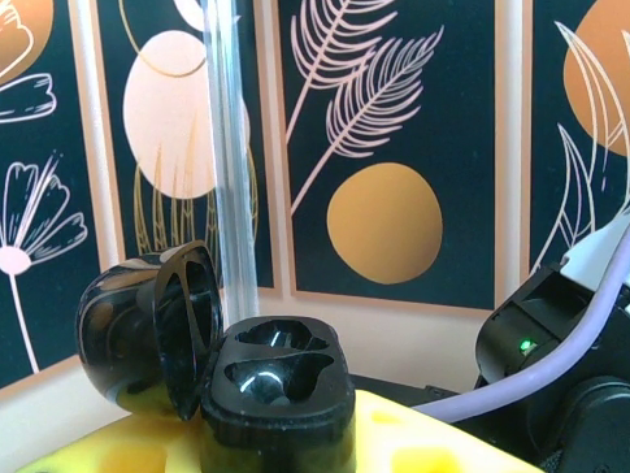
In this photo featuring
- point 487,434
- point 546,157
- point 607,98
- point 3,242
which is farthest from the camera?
point 546,157

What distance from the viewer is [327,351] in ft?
0.253

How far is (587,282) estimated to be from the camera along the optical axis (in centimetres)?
24.0

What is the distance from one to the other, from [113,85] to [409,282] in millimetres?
494

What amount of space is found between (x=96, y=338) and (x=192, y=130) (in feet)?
2.481

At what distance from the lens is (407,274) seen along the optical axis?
767 millimetres

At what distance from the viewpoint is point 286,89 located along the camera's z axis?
0.795 metres

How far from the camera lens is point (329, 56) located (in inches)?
29.70

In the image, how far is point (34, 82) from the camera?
0.545 meters

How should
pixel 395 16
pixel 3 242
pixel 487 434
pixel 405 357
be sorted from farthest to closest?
1. pixel 405 357
2. pixel 395 16
3. pixel 3 242
4. pixel 487 434

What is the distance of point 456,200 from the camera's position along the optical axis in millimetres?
715

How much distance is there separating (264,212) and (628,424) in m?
0.693

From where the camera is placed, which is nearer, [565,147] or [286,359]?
[286,359]

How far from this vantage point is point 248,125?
2.745ft

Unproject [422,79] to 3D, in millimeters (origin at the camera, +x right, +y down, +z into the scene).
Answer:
(144, -211, 704)

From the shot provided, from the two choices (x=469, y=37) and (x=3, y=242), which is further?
(x=469, y=37)

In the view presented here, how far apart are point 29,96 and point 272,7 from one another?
397 millimetres

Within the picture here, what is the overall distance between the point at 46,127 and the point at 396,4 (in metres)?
0.478

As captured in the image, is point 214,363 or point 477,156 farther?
point 477,156

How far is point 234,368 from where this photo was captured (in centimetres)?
7.1

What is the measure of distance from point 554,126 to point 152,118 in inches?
20.66

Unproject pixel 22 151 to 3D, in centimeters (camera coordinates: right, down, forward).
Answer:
(-32.1, -9.4, 53.7)

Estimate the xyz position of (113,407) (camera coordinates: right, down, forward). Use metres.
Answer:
(-0.267, 0.227, 0.662)
